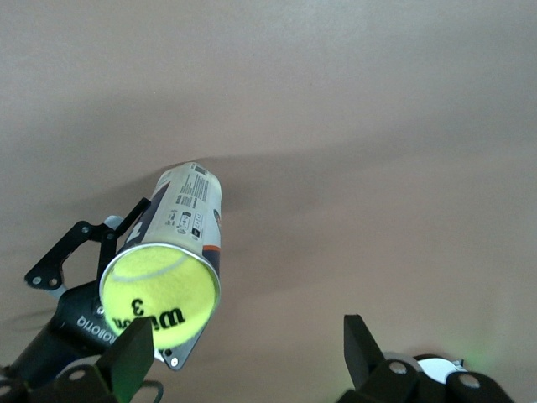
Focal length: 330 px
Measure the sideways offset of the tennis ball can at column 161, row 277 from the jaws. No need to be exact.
6 cm to the left
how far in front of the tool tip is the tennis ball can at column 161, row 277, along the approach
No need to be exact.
around 4 cm
